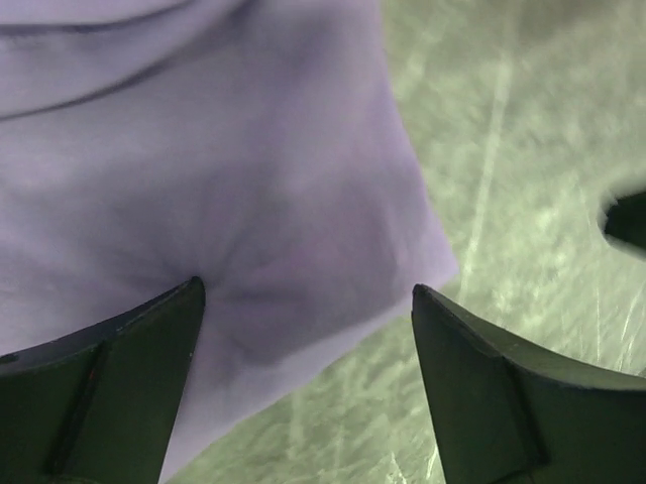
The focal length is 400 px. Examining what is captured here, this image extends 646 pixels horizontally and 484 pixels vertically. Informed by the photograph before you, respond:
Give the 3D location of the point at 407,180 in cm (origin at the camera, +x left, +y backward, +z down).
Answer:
(-3.9, -18.1, -2.9)

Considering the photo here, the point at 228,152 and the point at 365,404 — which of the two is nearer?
the point at 228,152

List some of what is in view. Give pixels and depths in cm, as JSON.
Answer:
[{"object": "cloth", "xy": [222, 151], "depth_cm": 14.1}]

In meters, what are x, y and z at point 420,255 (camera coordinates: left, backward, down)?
(-0.048, -0.191, 0.005)

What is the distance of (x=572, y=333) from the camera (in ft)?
1.006

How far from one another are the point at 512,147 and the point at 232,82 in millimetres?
159

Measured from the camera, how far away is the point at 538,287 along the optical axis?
26.7 centimetres

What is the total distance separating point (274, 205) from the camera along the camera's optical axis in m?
0.153

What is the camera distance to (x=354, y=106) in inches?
6.26

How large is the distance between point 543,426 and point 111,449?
87 millimetres

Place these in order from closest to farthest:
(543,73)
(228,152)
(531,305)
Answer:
(228,152) → (543,73) → (531,305)

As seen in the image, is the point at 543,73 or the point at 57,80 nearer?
the point at 57,80

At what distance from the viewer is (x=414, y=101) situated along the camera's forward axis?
0.179 meters

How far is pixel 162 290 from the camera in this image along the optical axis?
14.4cm

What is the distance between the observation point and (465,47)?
0.605 feet

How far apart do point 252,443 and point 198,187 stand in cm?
12.6

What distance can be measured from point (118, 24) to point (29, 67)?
27 mm

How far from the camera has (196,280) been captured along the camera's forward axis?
145 millimetres
